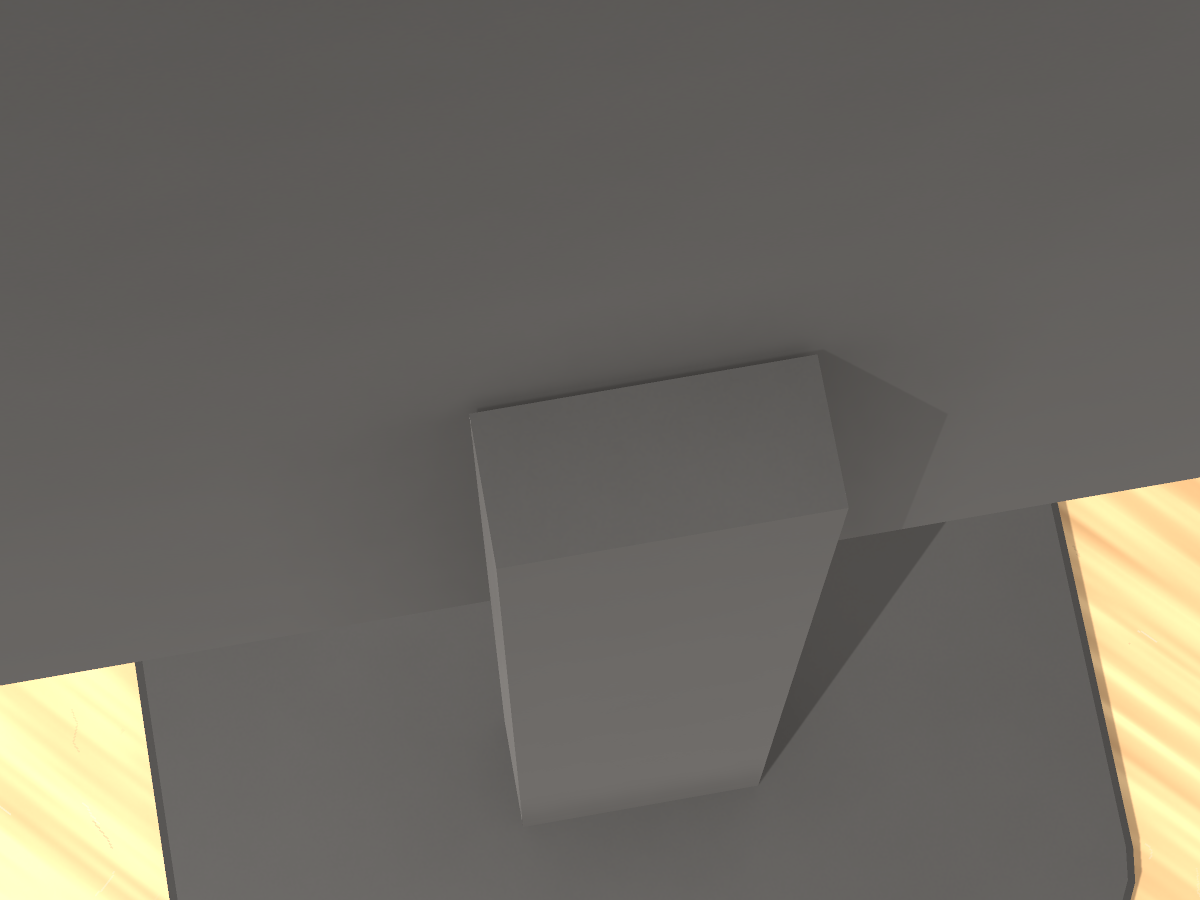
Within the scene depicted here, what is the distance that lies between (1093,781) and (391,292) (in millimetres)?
363

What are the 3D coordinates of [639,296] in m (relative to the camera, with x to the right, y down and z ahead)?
(0.006, -0.022, 0.489)

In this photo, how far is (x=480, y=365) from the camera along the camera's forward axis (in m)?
0.51

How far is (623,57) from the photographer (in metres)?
0.40

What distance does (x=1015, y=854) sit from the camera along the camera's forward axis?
2.565 ft

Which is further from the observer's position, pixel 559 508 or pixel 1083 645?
pixel 1083 645

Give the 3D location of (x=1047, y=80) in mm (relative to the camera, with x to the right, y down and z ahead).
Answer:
(57, -47, 431)

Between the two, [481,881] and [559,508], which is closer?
[559,508]

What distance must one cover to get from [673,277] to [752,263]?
11 mm

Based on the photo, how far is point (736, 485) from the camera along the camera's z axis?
52.5 centimetres

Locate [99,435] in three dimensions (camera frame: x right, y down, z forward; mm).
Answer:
(-75, -2, 508)

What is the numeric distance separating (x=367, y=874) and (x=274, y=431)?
27.5 centimetres

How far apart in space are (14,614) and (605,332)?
15.6cm

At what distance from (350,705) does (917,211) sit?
34.4 cm

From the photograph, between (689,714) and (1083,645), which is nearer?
(689,714)

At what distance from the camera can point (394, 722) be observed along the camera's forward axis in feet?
2.59

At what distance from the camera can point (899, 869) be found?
781 millimetres

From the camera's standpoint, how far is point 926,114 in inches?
17.12

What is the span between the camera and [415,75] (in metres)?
0.39

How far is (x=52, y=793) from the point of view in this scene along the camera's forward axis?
79.4 cm

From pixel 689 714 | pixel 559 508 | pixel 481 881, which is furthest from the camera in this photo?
pixel 481 881

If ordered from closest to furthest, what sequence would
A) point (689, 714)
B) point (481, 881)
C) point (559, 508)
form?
1. point (559, 508)
2. point (689, 714)
3. point (481, 881)

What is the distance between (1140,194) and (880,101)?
72 mm
